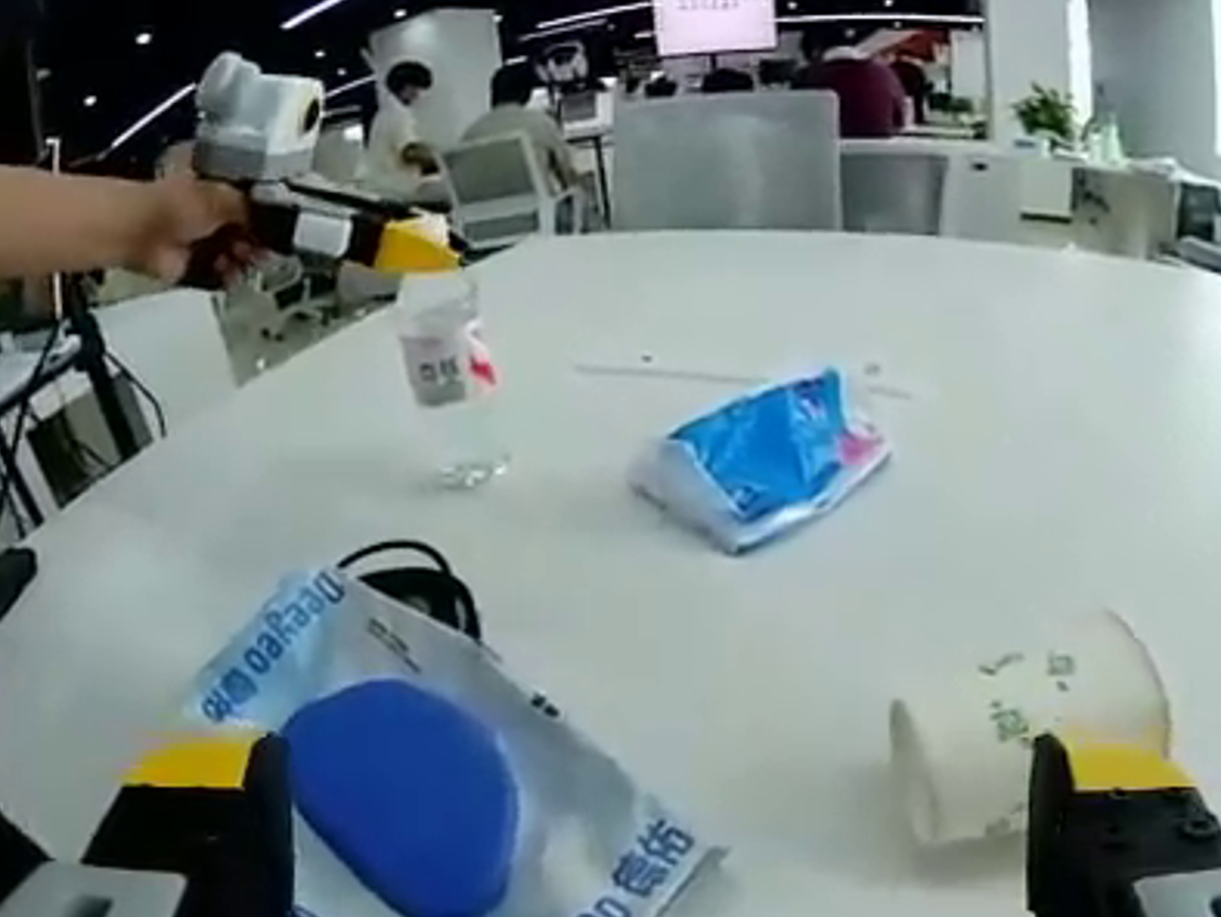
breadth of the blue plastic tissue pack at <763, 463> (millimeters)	84
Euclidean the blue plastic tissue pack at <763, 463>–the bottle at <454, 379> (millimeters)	205
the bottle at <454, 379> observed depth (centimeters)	41.6
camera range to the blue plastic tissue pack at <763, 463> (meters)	0.383
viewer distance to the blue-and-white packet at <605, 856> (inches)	7.7
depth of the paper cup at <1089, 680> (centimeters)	16.4
